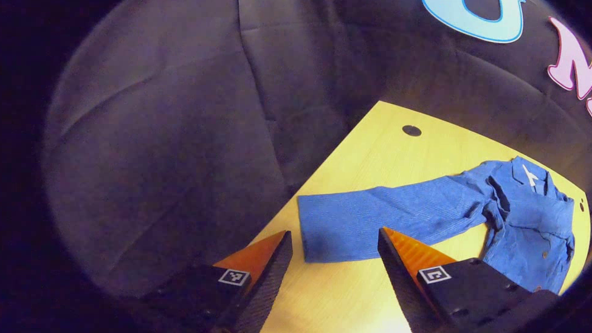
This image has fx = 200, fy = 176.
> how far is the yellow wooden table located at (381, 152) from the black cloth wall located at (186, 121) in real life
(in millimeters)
481 mm
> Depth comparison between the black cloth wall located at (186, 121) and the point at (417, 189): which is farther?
The black cloth wall located at (186, 121)
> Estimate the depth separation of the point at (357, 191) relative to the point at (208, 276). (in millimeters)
239 mm
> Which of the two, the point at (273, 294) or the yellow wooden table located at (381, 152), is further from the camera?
The yellow wooden table located at (381, 152)
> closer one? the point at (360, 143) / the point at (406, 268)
The point at (406, 268)
